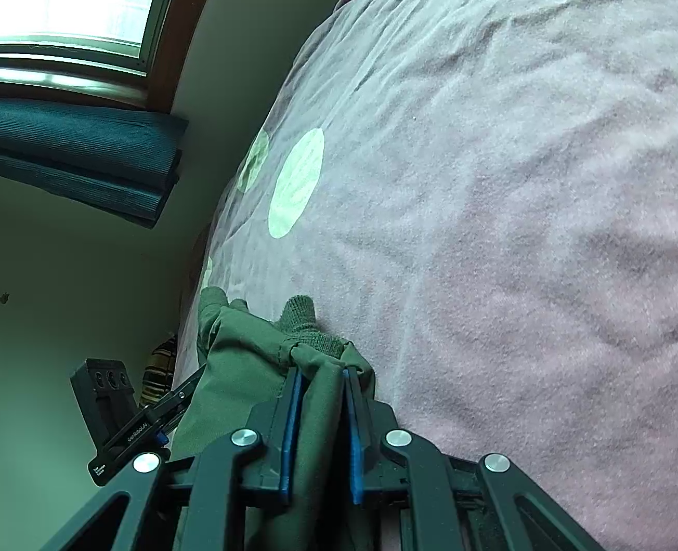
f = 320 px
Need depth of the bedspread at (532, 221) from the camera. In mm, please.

I'd estimate 66 millimeters.

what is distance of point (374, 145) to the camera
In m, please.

0.144 meters, roughly.

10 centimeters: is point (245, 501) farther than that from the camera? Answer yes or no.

no

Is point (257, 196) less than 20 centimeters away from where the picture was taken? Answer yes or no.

no

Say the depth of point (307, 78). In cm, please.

The camera is 27.8 centimeters from point (307, 78).

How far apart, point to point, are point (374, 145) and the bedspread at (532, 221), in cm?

9.7 centimeters

